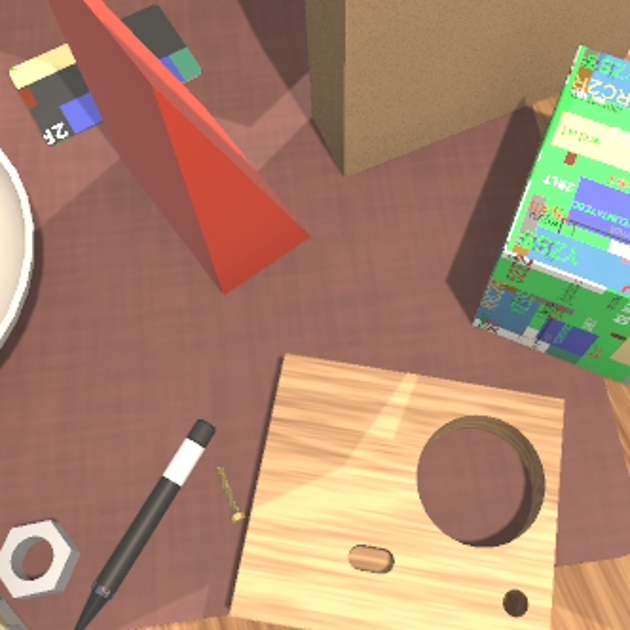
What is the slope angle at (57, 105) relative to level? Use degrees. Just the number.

0

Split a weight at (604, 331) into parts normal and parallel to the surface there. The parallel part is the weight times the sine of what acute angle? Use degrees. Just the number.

90

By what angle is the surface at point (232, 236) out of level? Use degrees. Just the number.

90

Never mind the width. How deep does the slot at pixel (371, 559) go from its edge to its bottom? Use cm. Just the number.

1.0

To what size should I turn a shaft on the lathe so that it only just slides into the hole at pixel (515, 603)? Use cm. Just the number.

1.0

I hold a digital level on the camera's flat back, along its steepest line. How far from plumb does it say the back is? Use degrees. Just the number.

70

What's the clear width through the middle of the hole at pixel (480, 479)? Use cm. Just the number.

5.1

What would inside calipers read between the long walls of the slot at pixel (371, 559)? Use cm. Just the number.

0.9

